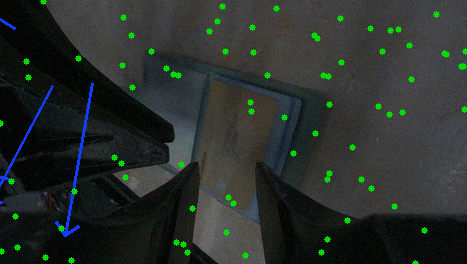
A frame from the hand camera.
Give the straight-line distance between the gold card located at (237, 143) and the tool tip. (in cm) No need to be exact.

3 centimetres

